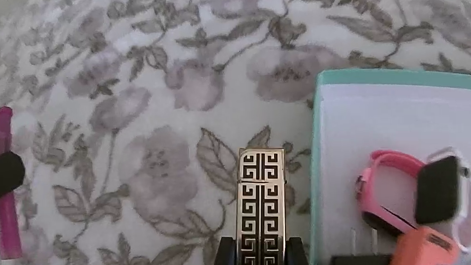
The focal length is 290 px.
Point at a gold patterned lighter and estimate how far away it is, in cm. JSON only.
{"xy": [261, 210], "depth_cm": 11.8}
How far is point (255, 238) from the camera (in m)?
0.12
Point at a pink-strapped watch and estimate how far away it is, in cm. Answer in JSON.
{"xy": [376, 216], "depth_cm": 15.0}
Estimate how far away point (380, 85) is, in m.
0.18
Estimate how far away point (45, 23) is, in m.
0.35
